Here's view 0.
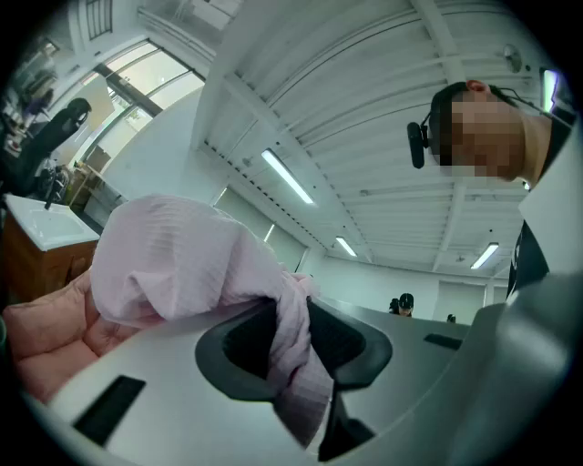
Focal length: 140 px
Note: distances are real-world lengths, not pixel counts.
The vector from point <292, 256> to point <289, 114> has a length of 4.2 metres.
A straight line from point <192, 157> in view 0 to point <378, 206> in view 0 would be 4.1 metres long.
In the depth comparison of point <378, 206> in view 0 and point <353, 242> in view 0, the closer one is point <378, 206> in view 0.
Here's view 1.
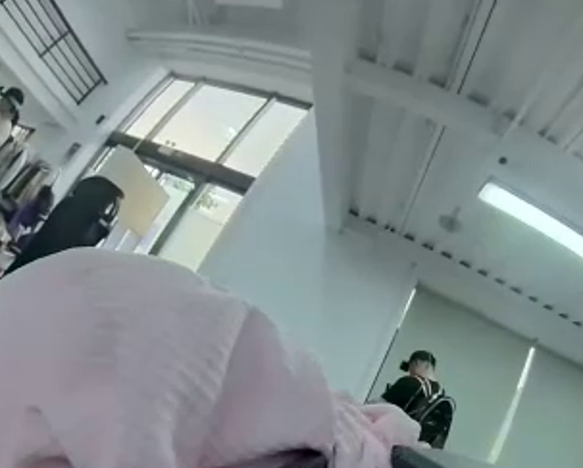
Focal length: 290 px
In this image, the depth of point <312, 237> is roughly 3.6 metres.
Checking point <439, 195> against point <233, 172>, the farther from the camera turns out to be point <233, 172>.
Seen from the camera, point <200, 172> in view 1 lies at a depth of 4.6 metres.
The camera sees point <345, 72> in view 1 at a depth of 1.8 metres.
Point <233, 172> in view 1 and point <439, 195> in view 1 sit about 3.0 metres from each other.
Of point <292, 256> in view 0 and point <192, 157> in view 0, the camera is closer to point <192, 157> in view 0.
